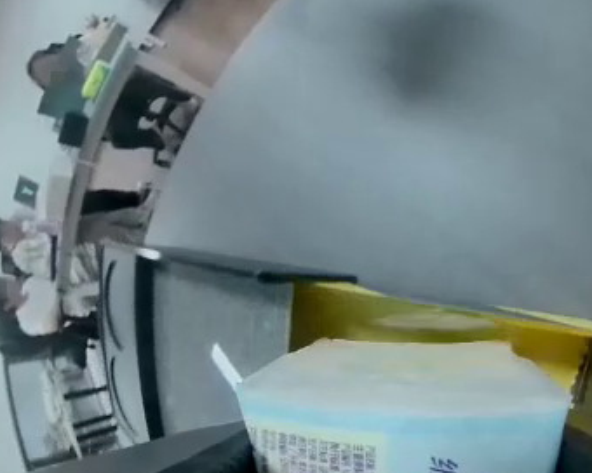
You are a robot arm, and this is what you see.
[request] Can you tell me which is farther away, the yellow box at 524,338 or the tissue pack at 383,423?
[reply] The yellow box is further away.
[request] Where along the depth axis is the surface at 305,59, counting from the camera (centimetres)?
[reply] That's 23.5 centimetres.
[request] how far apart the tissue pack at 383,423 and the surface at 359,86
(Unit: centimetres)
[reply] Approximately 21.6 centimetres.
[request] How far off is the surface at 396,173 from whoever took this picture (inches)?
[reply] I'd estimate 6.3 inches.
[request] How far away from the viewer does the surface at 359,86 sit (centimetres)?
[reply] The depth is 19.1 centimetres.
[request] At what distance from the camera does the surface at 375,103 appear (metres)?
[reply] That's 0.180 metres.
